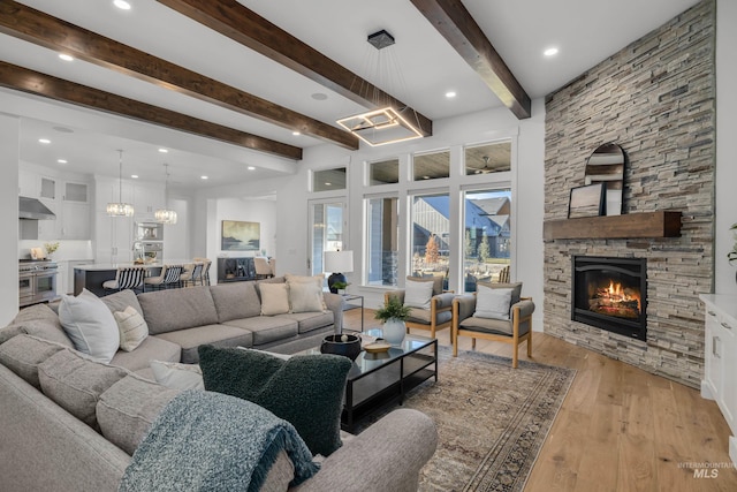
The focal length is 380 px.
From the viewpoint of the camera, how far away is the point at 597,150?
4.23 meters

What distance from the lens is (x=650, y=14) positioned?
3381mm

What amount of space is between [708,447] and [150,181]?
35.2 ft

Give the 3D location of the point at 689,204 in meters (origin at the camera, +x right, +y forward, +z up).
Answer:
(2.81, 3.33, 0.36)

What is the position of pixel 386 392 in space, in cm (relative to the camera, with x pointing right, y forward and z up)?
(13, 282, -108)

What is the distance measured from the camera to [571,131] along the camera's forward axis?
467 centimetres

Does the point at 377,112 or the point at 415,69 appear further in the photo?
the point at 415,69

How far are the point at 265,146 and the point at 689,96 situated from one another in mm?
6037

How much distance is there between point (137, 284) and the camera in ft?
20.6

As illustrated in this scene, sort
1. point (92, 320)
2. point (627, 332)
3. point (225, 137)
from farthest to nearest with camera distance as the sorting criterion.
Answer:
point (225, 137)
point (627, 332)
point (92, 320)

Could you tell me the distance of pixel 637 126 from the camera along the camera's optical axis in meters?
3.84

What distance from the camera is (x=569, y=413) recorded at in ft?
9.15

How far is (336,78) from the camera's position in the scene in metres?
4.09

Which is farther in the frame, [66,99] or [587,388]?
[66,99]

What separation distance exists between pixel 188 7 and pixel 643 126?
165 inches

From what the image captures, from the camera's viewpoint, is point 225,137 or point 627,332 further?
point 225,137

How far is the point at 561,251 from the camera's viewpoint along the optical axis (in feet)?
15.8

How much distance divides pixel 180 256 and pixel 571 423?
10405 mm

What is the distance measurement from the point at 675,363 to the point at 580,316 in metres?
1.15

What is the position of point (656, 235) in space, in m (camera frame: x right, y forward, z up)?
(2.59, 3.42, 0.09)

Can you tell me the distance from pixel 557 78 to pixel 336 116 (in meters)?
3.04

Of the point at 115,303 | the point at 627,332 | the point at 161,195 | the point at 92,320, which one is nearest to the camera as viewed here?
the point at 92,320

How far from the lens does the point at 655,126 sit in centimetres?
364
